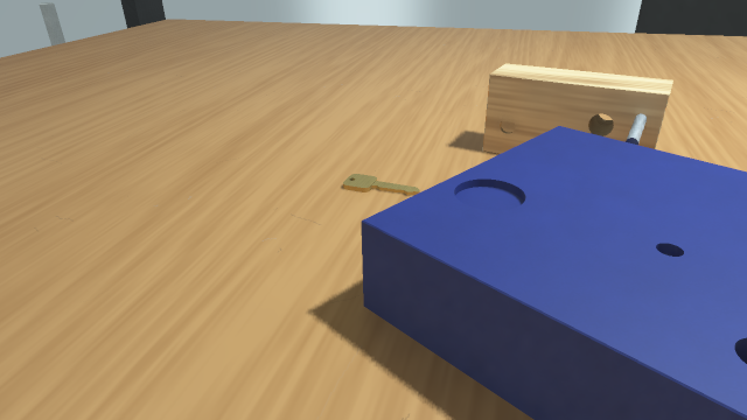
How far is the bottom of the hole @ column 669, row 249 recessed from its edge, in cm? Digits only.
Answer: 0.4
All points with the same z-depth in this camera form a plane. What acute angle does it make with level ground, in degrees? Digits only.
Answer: 62
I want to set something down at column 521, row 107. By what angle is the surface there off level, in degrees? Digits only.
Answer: 90
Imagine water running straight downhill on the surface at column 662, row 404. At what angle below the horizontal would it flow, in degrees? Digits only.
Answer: 90
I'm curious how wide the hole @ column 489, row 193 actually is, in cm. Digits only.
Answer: 3.1
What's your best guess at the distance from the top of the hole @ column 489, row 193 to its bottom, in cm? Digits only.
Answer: 0.4
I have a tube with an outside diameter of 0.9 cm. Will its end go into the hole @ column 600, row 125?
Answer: yes
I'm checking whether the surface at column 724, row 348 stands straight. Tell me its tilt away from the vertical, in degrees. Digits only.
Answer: 90
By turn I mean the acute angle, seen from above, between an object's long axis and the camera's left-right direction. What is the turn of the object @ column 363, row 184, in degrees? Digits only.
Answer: 22
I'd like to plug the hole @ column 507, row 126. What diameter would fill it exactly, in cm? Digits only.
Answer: 1.1
